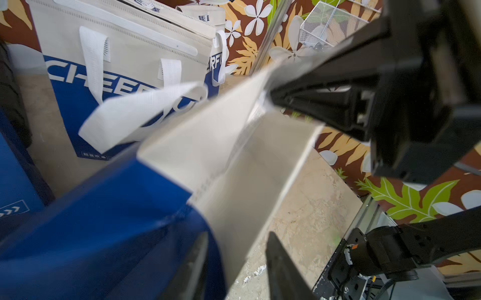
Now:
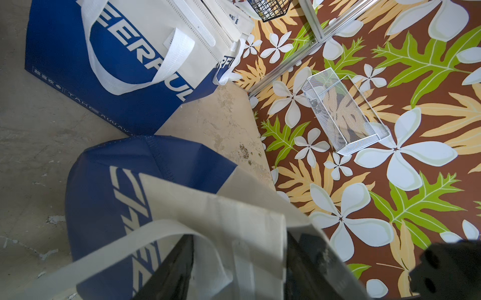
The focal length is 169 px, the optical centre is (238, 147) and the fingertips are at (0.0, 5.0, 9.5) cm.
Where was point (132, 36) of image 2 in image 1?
[133, 86]
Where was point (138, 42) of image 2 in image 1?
[139, 89]
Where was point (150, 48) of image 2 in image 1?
[149, 87]
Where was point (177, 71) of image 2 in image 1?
[179, 93]
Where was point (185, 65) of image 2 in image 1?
[182, 85]
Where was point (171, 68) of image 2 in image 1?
[172, 94]
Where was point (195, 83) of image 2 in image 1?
[197, 95]
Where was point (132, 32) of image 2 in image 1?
[131, 84]
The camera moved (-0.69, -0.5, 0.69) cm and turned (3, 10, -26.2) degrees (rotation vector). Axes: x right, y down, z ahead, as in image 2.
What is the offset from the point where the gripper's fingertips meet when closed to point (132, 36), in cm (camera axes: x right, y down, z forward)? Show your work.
Same point in image 1: (133, 86)
Lens distortion: small
Without the rotation = (133, 86) rotated by (-3, -10, 26.2) degrees = (133, 39)
Parallax in y = 39 - 36 = 3 px, too small to triangulate
Estimated depth ~ 22.2 cm
Right of the camera ~ -13.9 cm
Down from the camera ~ -13.7 cm
Offset = (right, down, depth) - fingertips = (-13.9, -13.7, 22.2) - (0.0, 5.0, 9.5) = (-13.9, -18.7, 12.7) cm
If I closed now, would that point be between the fingertips? no
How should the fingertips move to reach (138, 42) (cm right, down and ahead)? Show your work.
Same point in image 1: (139, 89)
Lens distortion: small
Without the rotation = (139, 89) rotated by (-3, -10, 26.2) degrees = (138, 45)
Parallax in y = 45 - 42 = 3 px, too small to triangulate
Estimated depth ~ 22.6 cm
Right of the camera ~ -13.5 cm
Down from the camera ~ -13.2 cm
Offset = (right, down, depth) - fingertips = (-13.5, -13.2, 22.6) - (0.0, 5.0, 9.5) = (-13.5, -18.2, 13.1) cm
If I closed now, would that point be between the fingertips? no
